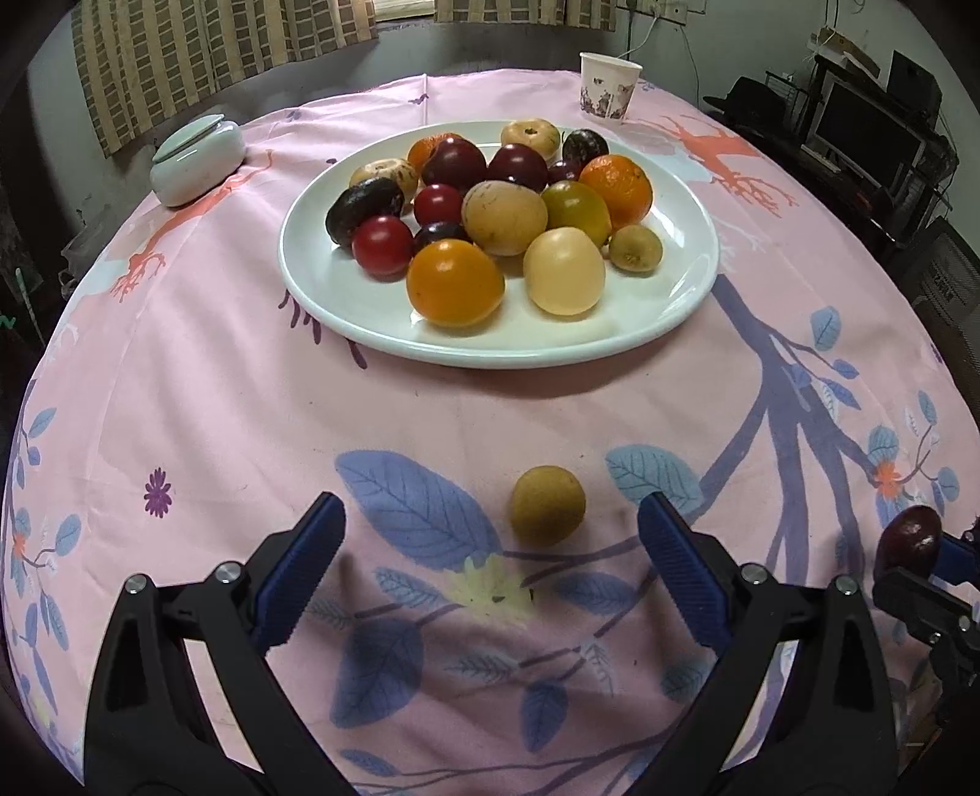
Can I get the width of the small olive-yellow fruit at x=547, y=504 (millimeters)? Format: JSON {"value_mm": 25}
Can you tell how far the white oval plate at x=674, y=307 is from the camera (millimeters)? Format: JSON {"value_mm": 143}
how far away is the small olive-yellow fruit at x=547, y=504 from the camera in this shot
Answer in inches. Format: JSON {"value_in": 4.5}
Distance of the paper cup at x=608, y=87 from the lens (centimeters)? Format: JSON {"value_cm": 29.7}
